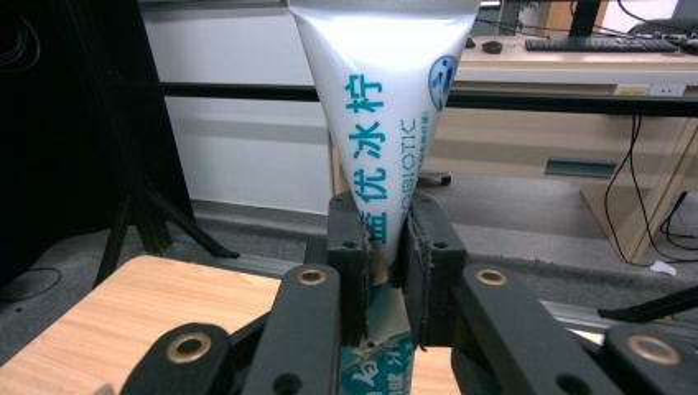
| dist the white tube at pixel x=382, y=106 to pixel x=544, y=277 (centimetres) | 147.2 |
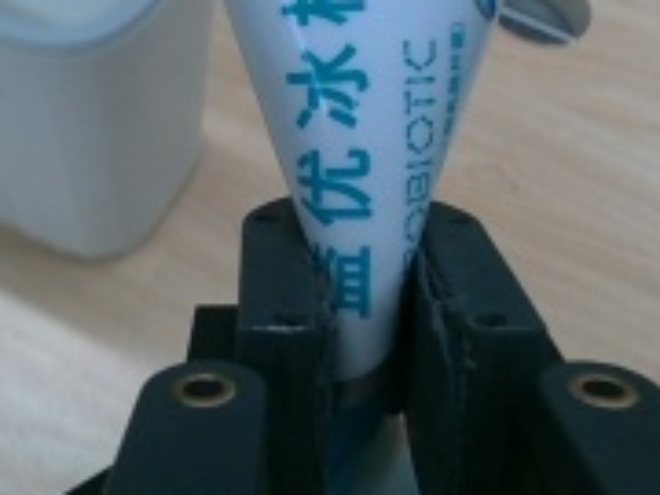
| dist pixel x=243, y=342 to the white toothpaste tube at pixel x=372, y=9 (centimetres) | 3.4 |
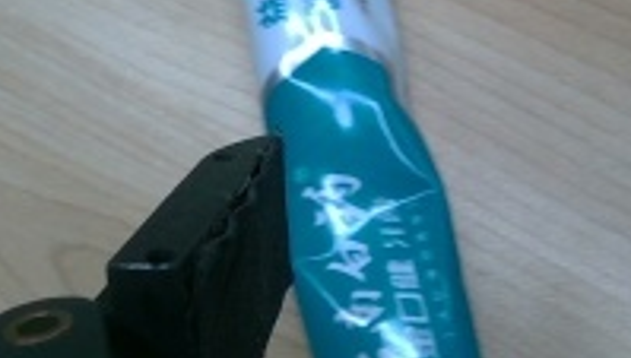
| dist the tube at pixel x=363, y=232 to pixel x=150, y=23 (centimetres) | 8.6 |
